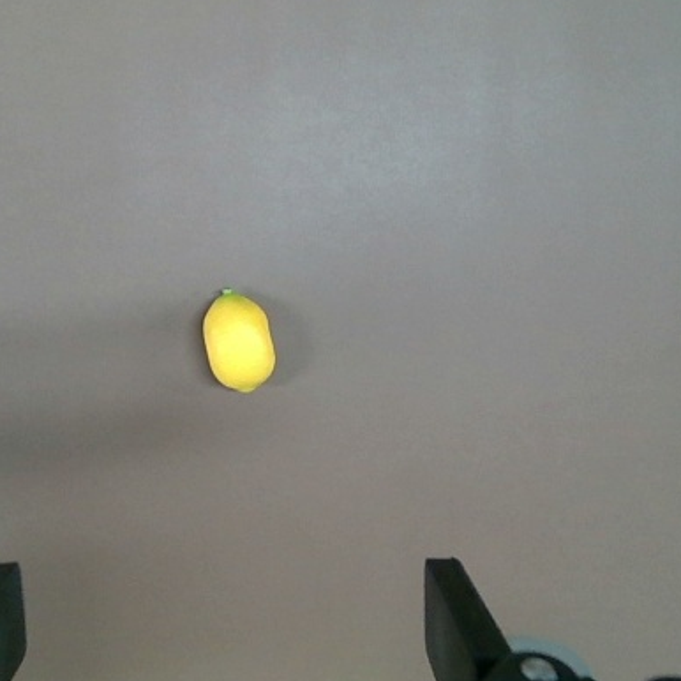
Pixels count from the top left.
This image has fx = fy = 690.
In the gripper's frame, the lemon sits relative to its pointing line, up or down, at 0.005 m up.
